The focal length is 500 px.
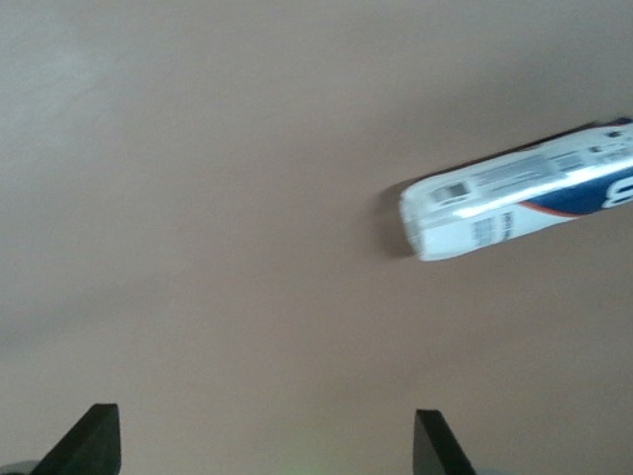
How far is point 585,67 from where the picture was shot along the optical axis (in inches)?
18.25

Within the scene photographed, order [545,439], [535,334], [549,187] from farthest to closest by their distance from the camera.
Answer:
1. [545,439]
2. [535,334]
3. [549,187]

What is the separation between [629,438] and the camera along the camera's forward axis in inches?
25.54

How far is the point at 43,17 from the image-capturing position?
0.39m

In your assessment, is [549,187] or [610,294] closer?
[549,187]

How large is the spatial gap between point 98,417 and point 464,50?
42.0 cm

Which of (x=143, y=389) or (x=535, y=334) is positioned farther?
(x=535, y=334)

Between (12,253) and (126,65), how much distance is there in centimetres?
20.9

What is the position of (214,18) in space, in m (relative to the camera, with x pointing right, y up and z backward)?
(-0.084, 0.179, -0.408)

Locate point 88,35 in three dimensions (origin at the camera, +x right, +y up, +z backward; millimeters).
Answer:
(-185, 164, -400)

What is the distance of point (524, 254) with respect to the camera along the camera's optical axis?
0.53m

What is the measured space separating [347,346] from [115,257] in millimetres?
257

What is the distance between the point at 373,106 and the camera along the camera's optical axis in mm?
451

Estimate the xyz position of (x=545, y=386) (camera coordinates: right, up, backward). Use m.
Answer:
(0.273, -0.178, -0.598)

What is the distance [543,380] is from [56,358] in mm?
548

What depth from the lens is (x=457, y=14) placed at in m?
0.43

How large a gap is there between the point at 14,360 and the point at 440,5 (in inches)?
20.87

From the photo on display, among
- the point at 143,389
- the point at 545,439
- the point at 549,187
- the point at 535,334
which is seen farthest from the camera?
the point at 545,439

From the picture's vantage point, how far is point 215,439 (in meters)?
0.57

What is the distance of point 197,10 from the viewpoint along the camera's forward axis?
1.326 feet

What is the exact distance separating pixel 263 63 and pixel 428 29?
14.4cm

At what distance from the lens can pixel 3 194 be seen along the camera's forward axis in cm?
43.6

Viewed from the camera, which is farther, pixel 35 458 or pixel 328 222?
pixel 35 458
